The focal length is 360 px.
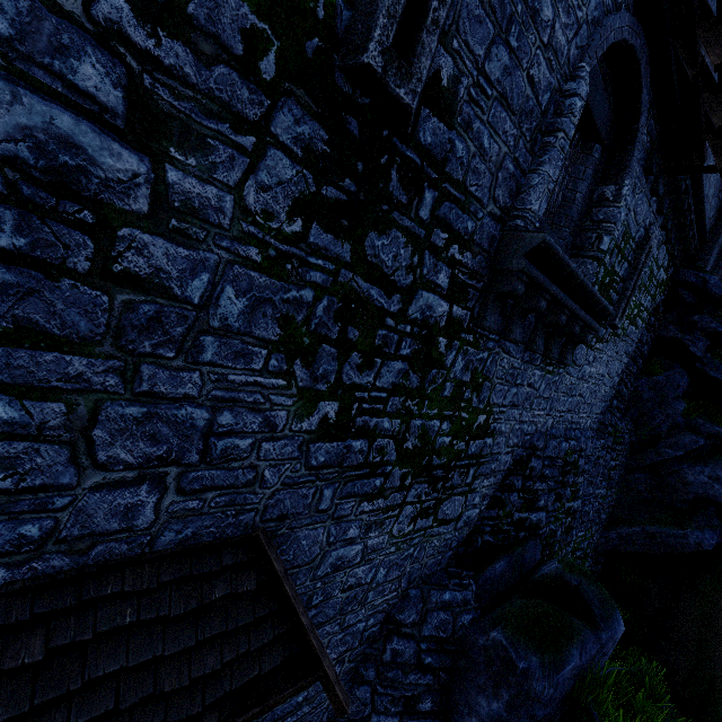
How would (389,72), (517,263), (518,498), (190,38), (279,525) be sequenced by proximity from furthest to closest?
(518,498), (517,263), (279,525), (389,72), (190,38)

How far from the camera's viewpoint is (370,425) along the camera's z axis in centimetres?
441

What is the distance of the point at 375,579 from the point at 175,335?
494 centimetres

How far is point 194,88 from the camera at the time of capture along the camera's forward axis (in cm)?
227

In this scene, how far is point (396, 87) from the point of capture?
3037mm

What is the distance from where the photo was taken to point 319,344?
11.6ft

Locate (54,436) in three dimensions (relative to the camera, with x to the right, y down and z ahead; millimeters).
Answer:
(-2000, 490, 2357)

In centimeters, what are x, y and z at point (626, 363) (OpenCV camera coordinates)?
(889, 9, 1209)

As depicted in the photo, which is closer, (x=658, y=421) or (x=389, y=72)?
(x=389, y=72)

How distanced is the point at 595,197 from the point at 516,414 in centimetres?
469

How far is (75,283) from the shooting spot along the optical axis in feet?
7.18

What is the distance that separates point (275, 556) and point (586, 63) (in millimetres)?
7314

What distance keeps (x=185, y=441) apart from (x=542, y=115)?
5.71 meters

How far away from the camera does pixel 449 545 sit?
7129 millimetres

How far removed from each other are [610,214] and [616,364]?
5.95m

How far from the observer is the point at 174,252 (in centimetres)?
248

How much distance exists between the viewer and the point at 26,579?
2.50 m

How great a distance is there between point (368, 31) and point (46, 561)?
4.56 m

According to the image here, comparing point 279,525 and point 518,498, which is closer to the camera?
point 279,525

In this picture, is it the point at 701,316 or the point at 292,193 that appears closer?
the point at 292,193

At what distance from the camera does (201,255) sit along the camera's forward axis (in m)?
2.59

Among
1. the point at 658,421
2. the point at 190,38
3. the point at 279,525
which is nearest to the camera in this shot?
the point at 190,38

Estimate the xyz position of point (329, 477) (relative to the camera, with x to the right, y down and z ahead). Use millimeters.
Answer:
(-363, 1367, 4227)
